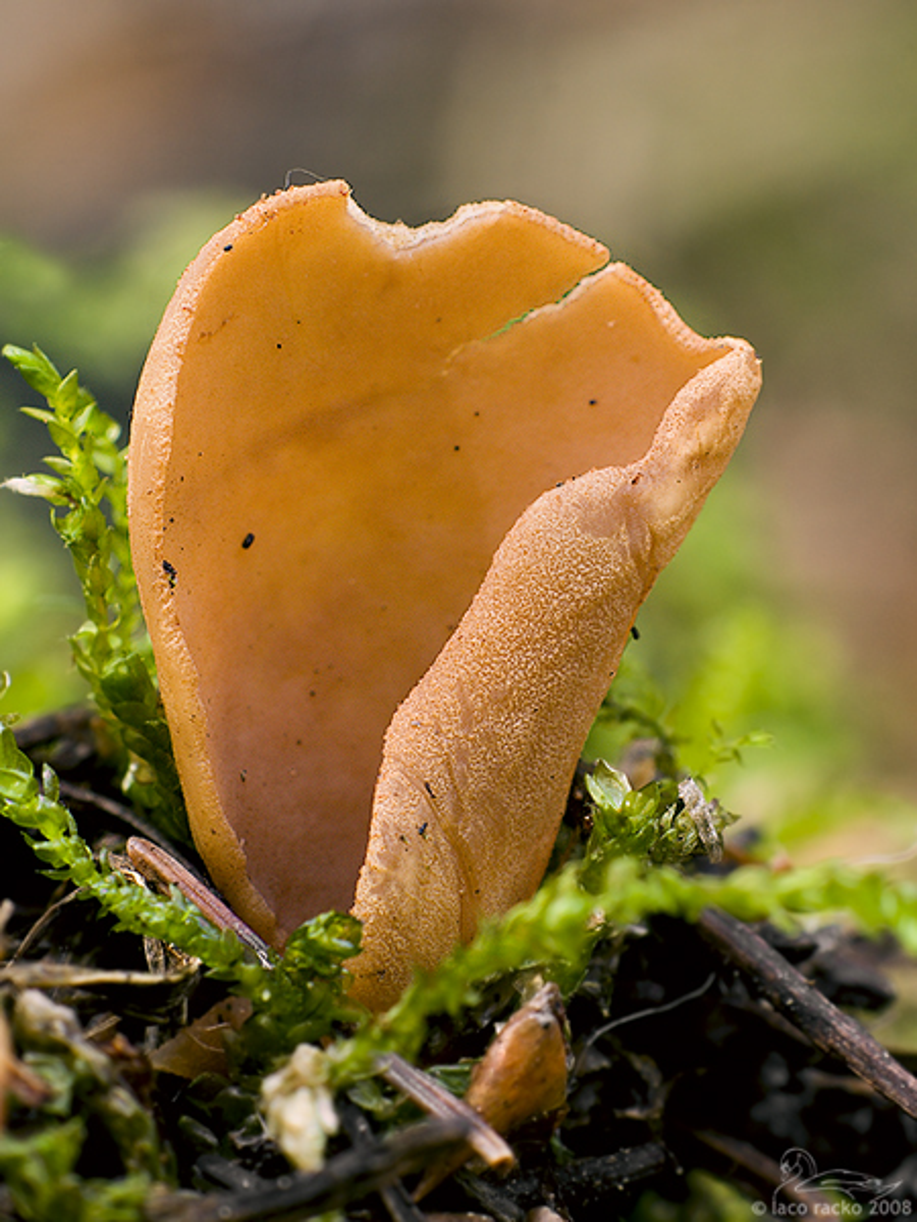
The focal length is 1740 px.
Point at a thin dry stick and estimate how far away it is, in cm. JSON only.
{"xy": [192, 893], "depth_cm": 10.1}
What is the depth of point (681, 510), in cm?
9.3
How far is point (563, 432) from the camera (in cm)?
11.0
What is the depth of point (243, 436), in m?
0.104
